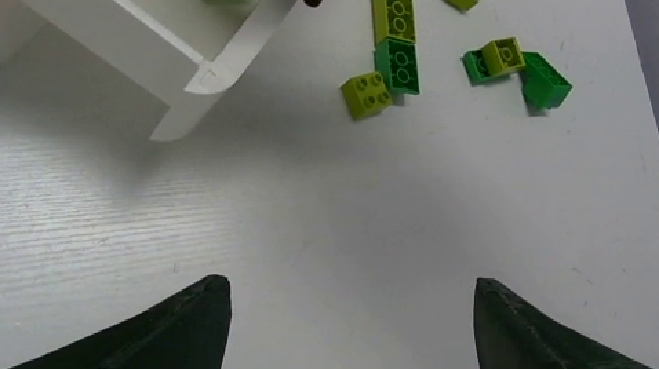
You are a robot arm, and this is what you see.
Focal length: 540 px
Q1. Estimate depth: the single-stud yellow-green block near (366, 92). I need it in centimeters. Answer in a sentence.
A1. Seen from the camera, the single-stud yellow-green block near (366, 92) lies at a depth of 45.9 cm.

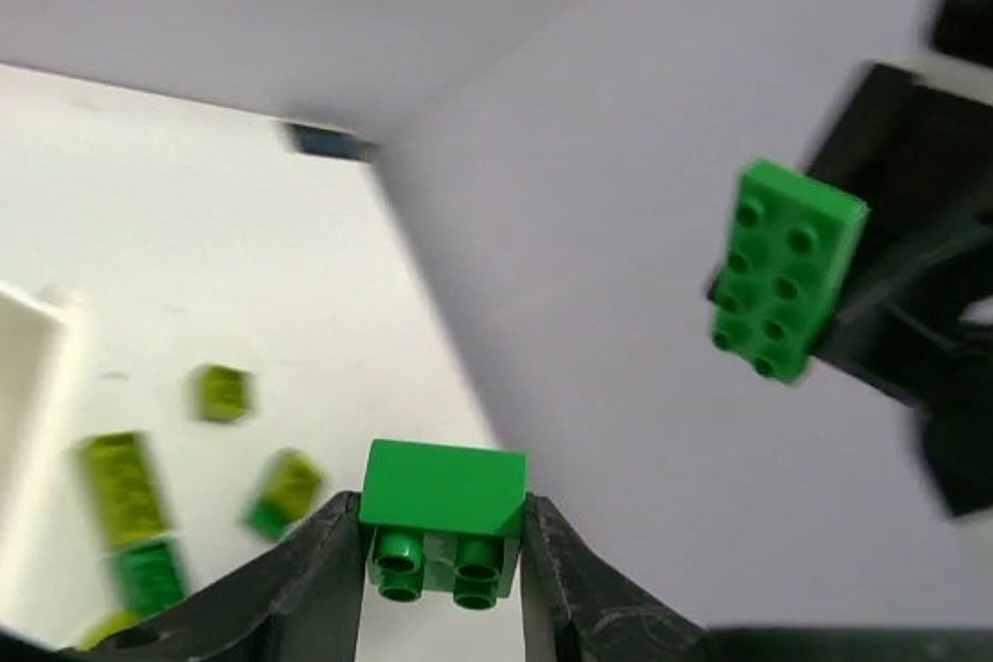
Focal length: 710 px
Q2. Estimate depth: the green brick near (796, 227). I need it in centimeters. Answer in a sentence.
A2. Seen from the camera, the green brick near (796, 227) lies at a depth of 17.7 cm.

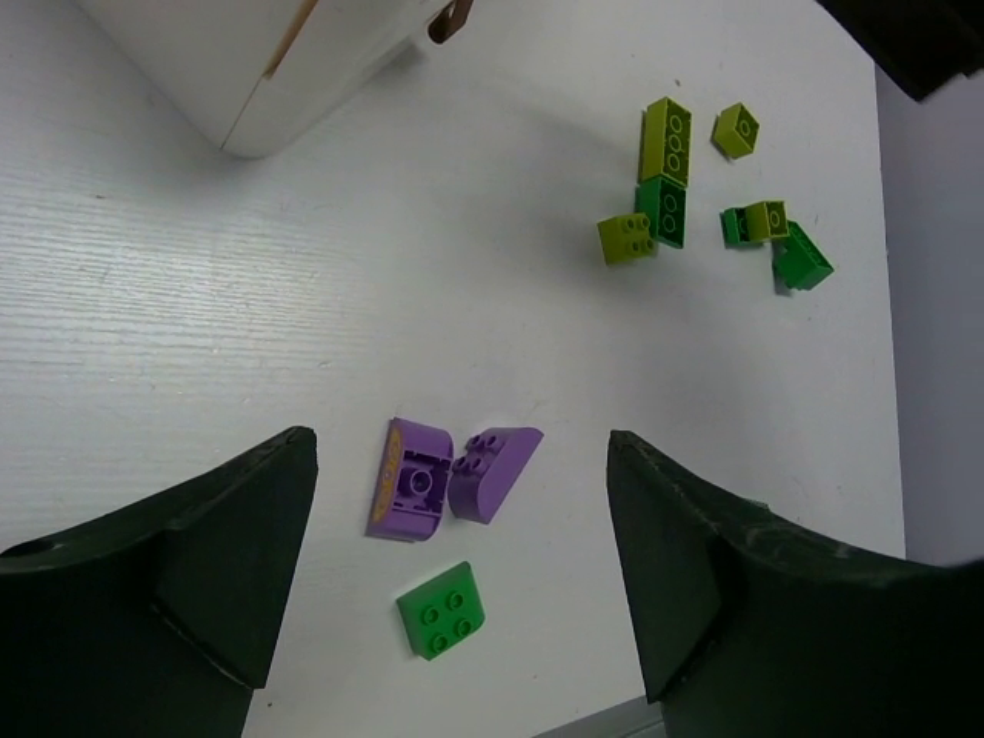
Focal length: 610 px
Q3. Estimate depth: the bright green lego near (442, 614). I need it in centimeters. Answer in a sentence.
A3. Seen from the camera, the bright green lego near (442, 614) lies at a depth of 32.3 cm.

